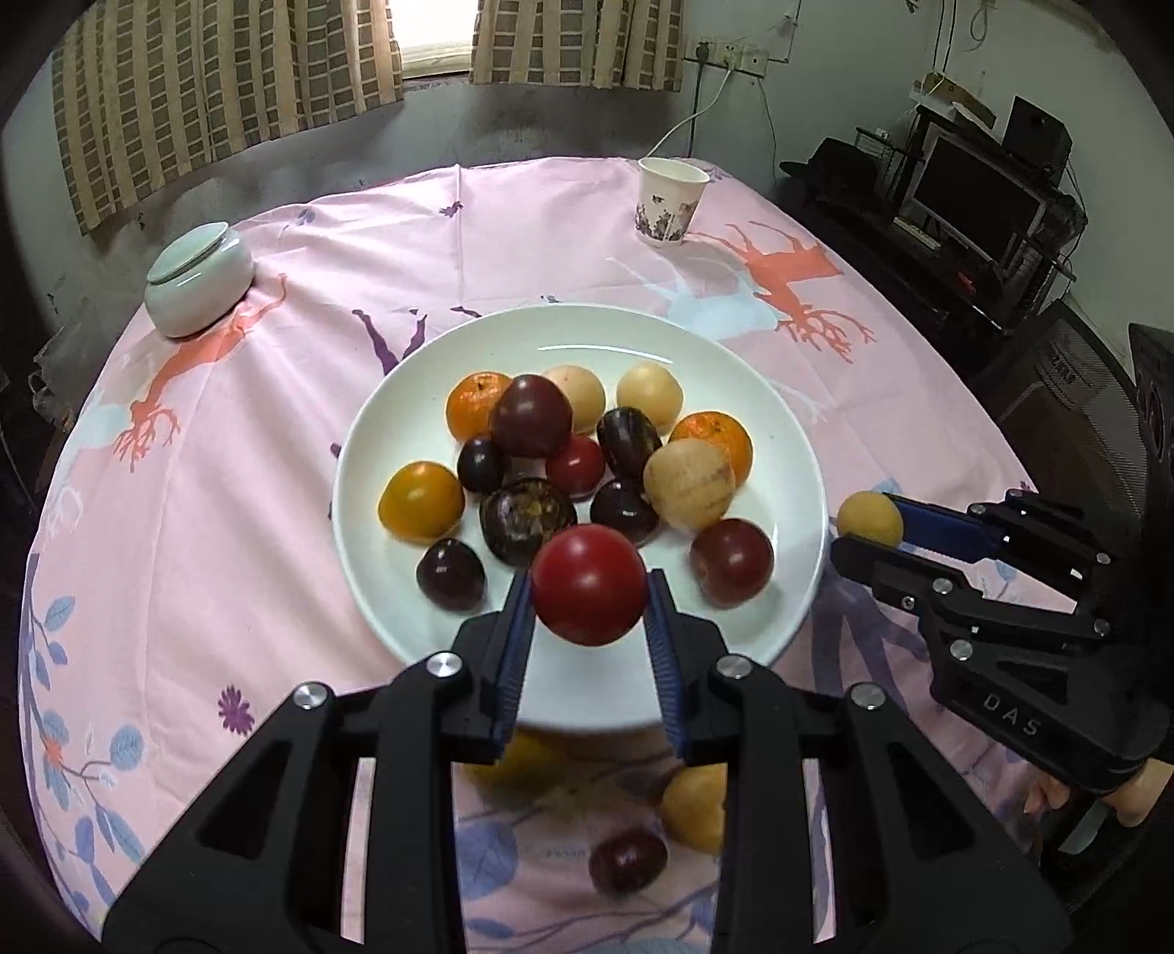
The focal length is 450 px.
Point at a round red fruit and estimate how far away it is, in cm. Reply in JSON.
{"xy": [589, 584], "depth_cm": 10.5}
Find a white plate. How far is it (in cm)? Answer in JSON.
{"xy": [778, 470], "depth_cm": 24.4}
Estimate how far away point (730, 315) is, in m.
0.353
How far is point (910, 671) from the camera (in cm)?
18.9
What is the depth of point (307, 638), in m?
0.185
